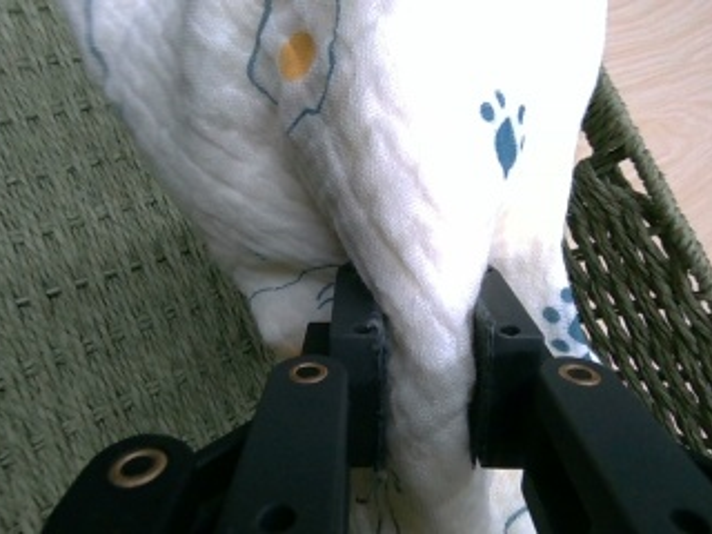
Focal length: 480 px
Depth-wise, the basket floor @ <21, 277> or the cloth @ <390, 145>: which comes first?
In the depth comparison of the basket floor @ <21, 277> and the cloth @ <390, 145>, the closer one is the cloth.
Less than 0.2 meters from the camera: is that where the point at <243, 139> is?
Yes.
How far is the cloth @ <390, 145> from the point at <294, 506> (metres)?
The straight-line distance between the cloth @ <390, 145> and the point at <294, 506> is 0.052 meters.
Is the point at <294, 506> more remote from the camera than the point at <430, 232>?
No.
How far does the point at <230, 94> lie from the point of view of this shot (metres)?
From where the picture was taken, the point at <230, 94> is about 0.087 meters away.
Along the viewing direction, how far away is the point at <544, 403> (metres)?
The z-distance from the camera to the point at <544, 403> is 0.069 meters.
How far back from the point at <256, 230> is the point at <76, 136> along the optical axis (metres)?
With the point at <256, 230> set to zero depth, the point at <76, 136> sits at 0.113 meters.
